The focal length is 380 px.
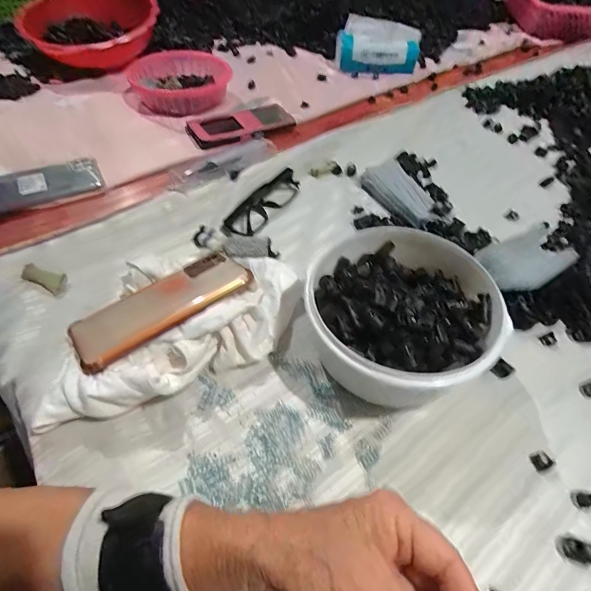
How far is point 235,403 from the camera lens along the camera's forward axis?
33.0 centimetres

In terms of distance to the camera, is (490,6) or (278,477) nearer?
(278,477)

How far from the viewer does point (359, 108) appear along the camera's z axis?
2.354 feet

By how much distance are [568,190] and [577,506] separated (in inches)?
17.09

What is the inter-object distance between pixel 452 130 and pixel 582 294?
385 mm

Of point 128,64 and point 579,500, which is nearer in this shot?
point 579,500

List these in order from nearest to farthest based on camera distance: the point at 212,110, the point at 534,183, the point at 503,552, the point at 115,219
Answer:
the point at 503,552
the point at 115,219
the point at 534,183
the point at 212,110

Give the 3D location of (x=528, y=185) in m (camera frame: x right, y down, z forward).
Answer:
(0.337, -0.160, 0.551)

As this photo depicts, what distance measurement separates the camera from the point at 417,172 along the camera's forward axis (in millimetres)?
551

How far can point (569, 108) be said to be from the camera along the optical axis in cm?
66.0

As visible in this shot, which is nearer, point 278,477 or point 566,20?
point 278,477

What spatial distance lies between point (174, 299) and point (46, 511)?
0.599 ft

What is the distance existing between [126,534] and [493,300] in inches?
12.08

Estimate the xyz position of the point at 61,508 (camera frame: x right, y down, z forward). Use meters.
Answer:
(-0.145, 0.132, 0.236)

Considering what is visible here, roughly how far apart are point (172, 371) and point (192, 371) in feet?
0.058

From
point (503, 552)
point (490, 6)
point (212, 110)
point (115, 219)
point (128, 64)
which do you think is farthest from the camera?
point (490, 6)

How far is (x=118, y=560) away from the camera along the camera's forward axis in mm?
210

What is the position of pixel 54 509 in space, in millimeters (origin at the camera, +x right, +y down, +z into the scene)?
(-149, 132, 235)

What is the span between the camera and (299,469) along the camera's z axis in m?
0.298

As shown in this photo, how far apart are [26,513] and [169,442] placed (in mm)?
99

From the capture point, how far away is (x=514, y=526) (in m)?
0.277

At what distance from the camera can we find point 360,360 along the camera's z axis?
0.906 ft

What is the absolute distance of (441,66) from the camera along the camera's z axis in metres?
0.838
